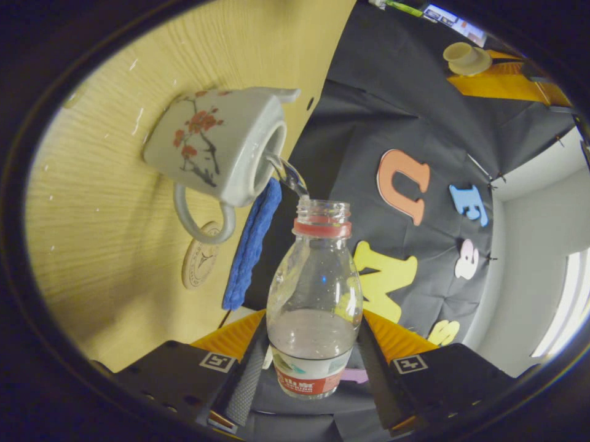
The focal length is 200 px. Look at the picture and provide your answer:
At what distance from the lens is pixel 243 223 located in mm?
387

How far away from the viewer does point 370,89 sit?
0.798 meters

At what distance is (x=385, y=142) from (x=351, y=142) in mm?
201

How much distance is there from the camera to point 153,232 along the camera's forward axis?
0.365ft

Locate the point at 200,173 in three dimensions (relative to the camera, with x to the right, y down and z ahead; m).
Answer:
(-0.039, -0.022, 0.073)

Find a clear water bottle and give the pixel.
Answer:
(316, 294)

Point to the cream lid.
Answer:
[465,58]

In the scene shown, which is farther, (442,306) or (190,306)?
(442,306)

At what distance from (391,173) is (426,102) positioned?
56.4 centimetres

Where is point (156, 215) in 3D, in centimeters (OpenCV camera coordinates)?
(-9.5, -0.5, 11.0)

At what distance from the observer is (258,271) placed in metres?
0.661

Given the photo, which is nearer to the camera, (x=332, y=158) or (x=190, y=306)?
(x=190, y=306)

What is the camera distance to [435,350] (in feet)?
0.189

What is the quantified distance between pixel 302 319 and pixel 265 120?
11.7cm

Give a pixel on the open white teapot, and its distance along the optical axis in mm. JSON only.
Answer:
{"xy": [216, 145], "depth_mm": 71}

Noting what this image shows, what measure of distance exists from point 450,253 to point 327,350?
1.053m

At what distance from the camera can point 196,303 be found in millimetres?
242

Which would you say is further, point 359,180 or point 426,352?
point 359,180

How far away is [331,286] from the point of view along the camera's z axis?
0.105m

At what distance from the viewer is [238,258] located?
1.297ft
